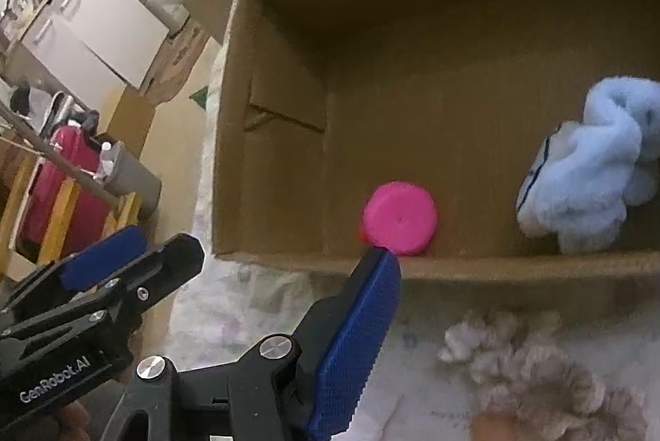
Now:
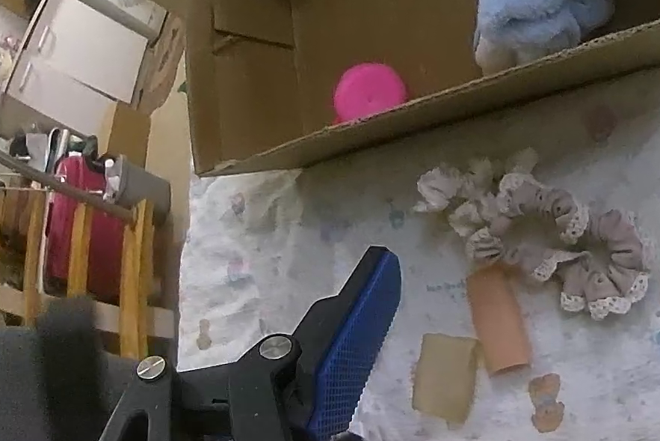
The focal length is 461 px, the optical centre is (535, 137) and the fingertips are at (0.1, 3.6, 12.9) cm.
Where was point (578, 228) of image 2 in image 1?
[593, 406]
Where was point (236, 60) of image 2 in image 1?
[266, 139]
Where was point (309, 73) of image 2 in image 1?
[336, 165]
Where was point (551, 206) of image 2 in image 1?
[571, 382]
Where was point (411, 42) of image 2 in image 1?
[450, 167]
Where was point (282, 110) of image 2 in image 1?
[304, 202]
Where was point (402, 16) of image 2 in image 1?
[444, 138]
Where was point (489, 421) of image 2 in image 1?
out of view
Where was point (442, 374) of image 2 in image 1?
out of view
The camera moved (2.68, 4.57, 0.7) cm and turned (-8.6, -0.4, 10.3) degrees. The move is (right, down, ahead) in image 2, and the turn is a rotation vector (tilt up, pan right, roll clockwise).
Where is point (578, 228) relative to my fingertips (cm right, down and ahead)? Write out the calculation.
In image 1: (593, 406)
Lens distortion: too large to triangulate
Depth: about 18.1 cm
Right of the camera = (x - centre x) * depth / focal length = (578 - 535) * 18.1 / 461 = 1.7 cm
Down from the camera = (y - centre y) * depth / focal length = (228 - 137) * 18.1 / 461 = 3.6 cm
From the fingertips = (right, down, depth) - fingertips = (1.7, 3.6, 18.1) - (0.1, 3.6, 12.9) = (1.6, 0.0, 5.2) cm
Between the fingers? no
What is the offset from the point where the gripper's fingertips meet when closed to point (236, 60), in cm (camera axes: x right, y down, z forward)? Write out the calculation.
In image 1: (266, 139)
Lens distortion: too large to triangulate
Depth: about 26.2 cm
Right of the camera: about -20.3 cm
Down from the camera: about -5.2 cm
From the fingertips = (right, down, depth) - fingertips = (-20.3, -5.2, 26.2) - (0.1, 3.6, 12.9) = (-20.4, -8.8, 13.3) cm
Between the fingers? no
